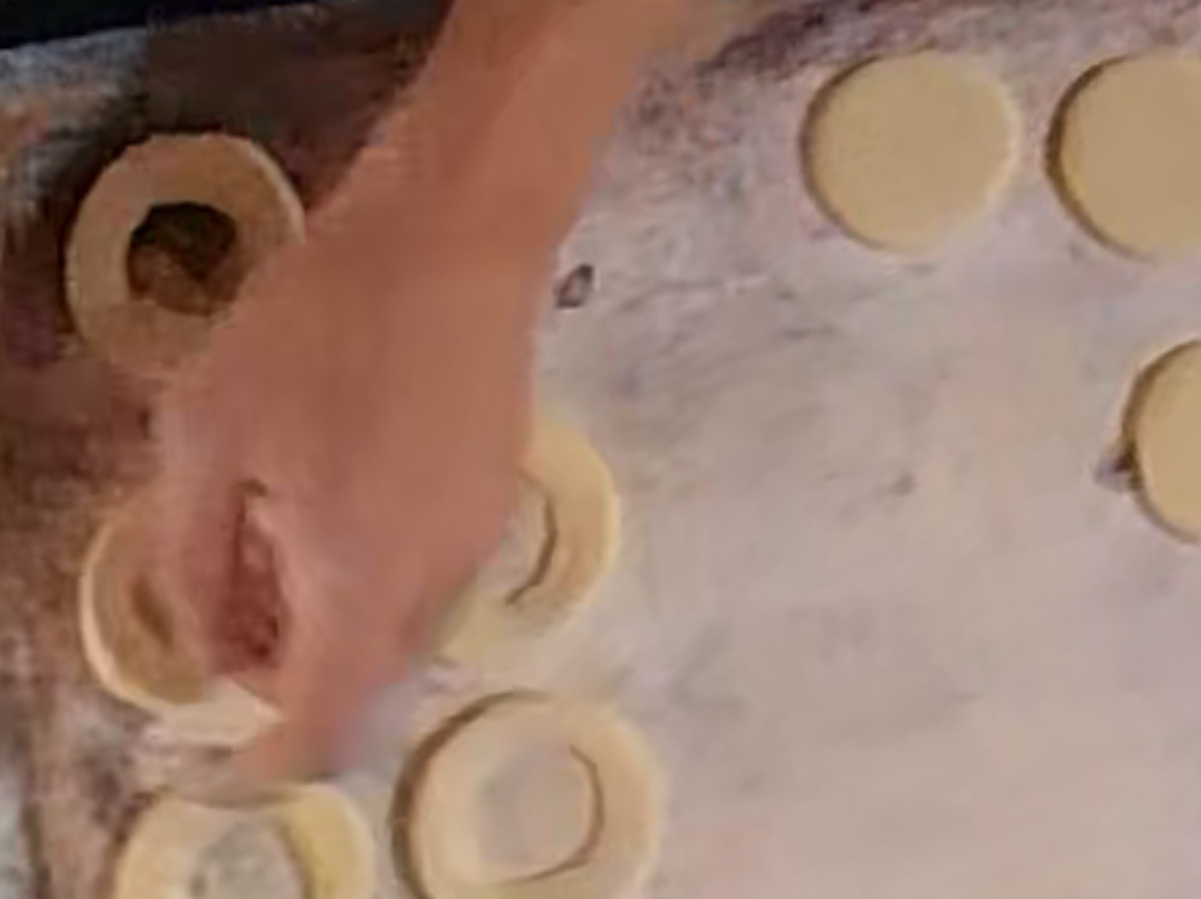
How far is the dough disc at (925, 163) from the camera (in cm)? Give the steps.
Opposite edges: (801, 147), (1023, 147)
Actual size ≈ 6.3 cm
Size in pixels = 1023 - 801 = 222 px
Focal length ≈ 1950 px
Distance = focal length · actual size / size in pixels = 1950 · 6.3 / 222 = 55.3 cm
